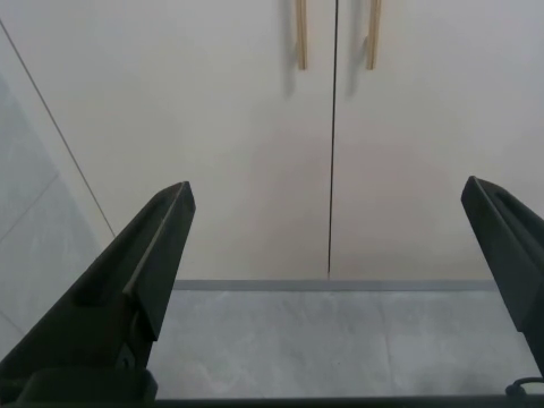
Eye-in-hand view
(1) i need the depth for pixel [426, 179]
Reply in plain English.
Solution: The camera is separated from pixel [426, 179] by 553 mm.
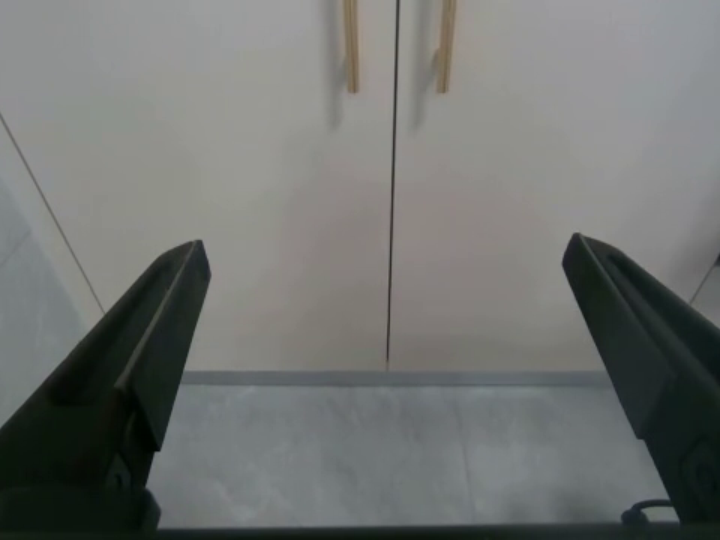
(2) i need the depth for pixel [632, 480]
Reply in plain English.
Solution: The camera is separated from pixel [632, 480] by 728 mm.
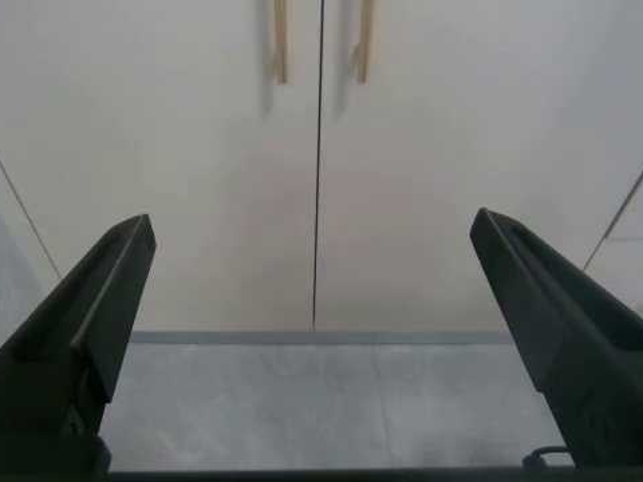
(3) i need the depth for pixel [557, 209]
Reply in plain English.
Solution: The camera is separated from pixel [557, 209] by 598 mm.
